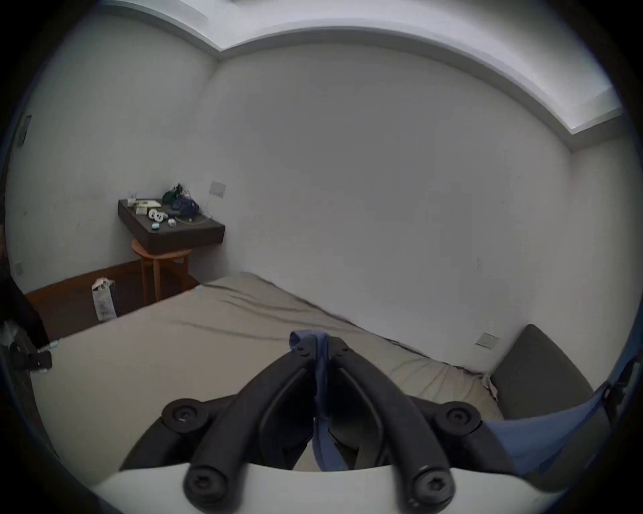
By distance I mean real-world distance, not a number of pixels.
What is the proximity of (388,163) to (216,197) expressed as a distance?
48.28 inches

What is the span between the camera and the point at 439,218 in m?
0.857

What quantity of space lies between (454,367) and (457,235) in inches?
33.52

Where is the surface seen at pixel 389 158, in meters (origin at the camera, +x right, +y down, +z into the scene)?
(0.361, -0.527, 0.881)

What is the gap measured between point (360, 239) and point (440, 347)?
856 mm

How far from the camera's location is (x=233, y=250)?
4.289ft

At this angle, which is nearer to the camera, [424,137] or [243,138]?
[424,137]

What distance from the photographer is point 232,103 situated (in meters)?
1.104

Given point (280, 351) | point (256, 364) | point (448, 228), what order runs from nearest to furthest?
point (256, 364) → point (280, 351) → point (448, 228)

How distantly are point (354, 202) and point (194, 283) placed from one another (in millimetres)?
1525

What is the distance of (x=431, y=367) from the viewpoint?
2.871 feet

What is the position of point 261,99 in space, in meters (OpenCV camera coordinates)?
(-0.445, -1.160, 1.031)

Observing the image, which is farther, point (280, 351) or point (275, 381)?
point (280, 351)

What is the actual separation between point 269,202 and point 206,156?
32.35 inches

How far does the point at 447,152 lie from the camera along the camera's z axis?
2.524 feet

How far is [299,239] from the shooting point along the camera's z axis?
3.694 feet

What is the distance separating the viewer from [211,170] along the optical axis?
125.9 centimetres

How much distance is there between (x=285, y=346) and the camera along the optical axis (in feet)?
2.511

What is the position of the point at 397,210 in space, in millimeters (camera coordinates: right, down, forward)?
(393, -245, 922)

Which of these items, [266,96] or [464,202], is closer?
[464,202]

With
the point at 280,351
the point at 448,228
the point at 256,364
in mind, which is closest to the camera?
the point at 256,364

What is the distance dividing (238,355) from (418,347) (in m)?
1.016

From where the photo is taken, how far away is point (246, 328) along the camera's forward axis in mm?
776
